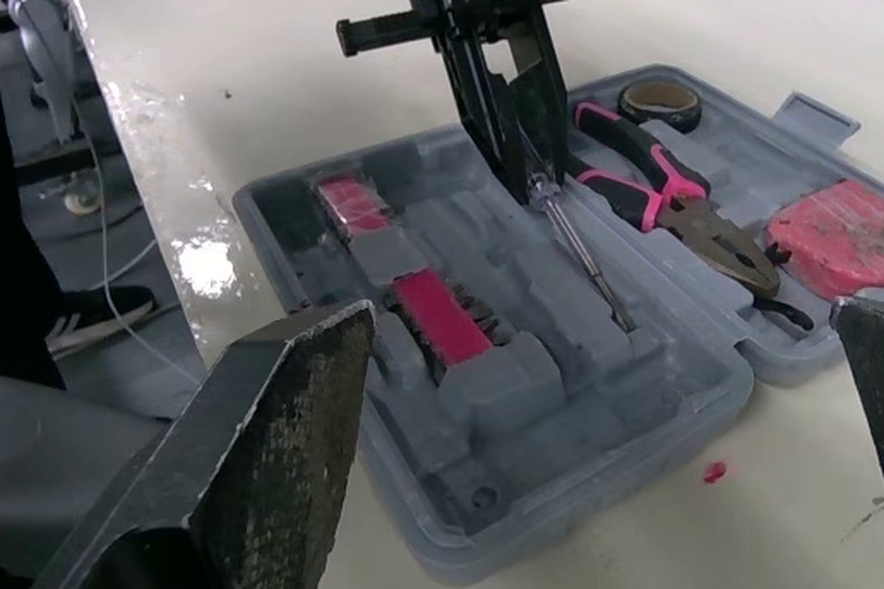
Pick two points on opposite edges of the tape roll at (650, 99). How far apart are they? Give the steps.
Physical size ≈ 4.3 cm
Opposite edges: (621, 93), (702, 111)
Size in pixels = √((702 − 621)² + (111 − 93)²) = 83 px
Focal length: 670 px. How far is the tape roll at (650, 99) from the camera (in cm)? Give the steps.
Depth = focal length × physical size ÷ size in pixels = 670 × 4.3 ÷ 83 = 34.7 cm
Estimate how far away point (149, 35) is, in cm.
47.3
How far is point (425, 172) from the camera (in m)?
0.305
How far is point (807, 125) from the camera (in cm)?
32.9
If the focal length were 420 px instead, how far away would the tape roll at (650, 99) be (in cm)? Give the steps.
Depth = focal length × physical size ÷ size in pixels = 420 × 4.3 ÷ 83 = 21.8 cm
